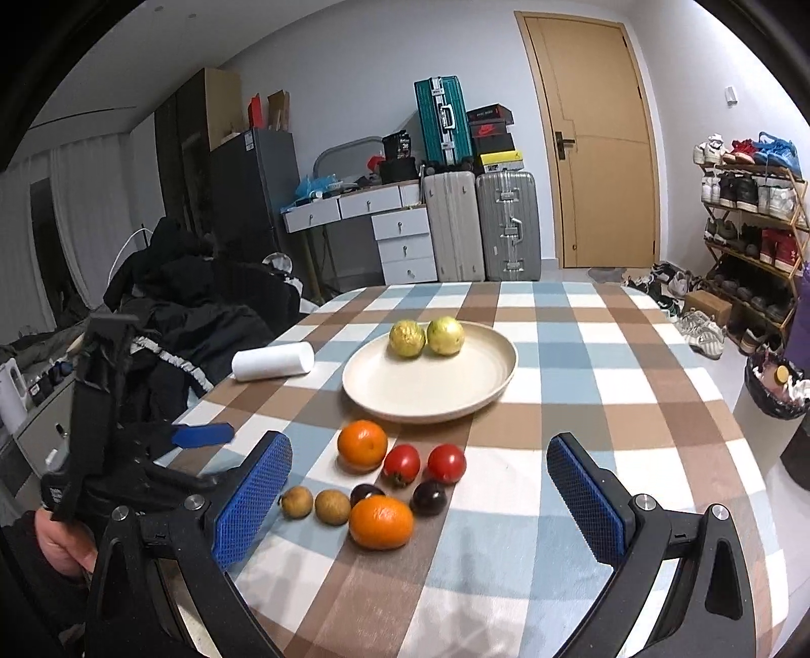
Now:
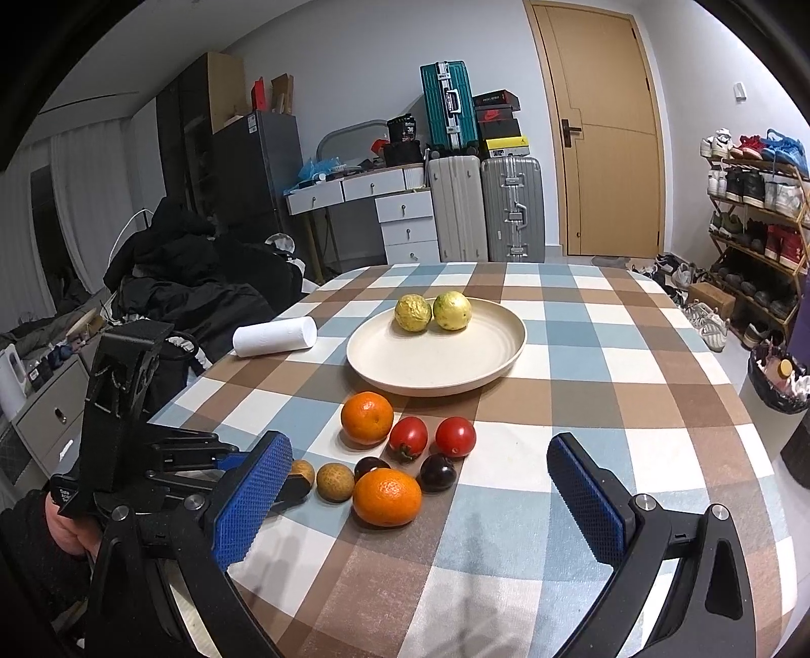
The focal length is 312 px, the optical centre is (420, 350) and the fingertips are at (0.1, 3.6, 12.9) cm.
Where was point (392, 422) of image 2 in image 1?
[386, 450]
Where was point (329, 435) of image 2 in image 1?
[326, 460]
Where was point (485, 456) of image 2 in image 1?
[475, 482]
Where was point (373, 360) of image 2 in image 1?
[368, 387]
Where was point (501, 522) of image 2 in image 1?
[491, 543]
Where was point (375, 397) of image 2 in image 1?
[370, 425]
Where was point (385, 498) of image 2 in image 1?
[379, 523]
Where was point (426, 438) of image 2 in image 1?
[419, 465]
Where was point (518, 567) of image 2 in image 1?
[506, 585]
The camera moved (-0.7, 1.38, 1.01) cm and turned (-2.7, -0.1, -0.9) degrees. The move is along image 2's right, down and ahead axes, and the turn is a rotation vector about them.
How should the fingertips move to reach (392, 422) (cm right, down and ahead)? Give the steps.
In image 1: (386, 450)
Lens distortion: too large to triangulate
Depth by eye ≈ 26.9 cm
Right of the camera ≈ -2.4 cm
Down from the camera ≈ 6.4 cm
From the fingertips = (right, down, depth) - fingertips = (-2.4, 6.4, 26.9) - (0.1, 3.6, 12.9) = (-2.5, 2.8, 14.0) cm
Would closing now pinch that exact spot? no
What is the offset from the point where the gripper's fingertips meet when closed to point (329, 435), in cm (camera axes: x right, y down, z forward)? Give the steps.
In image 1: (326, 460)
Lens distortion: small
With the camera's turn undone = (326, 460) rotated by (2.7, 0.1, 0.9) degrees = (326, 442)
Shift in y = 442 - 435 = 7 px, too small to triangulate
Depth by eye ≈ 28.7 cm
Right of the camera ≈ -8.8 cm
Down from the camera ≈ 8.2 cm
From the fingertips = (right, down, depth) - fingertips = (-8.8, 8.2, 28.7) - (0.1, 3.6, 12.9) = (-8.9, 4.6, 15.8) cm
Would closing now pinch that exact spot? no
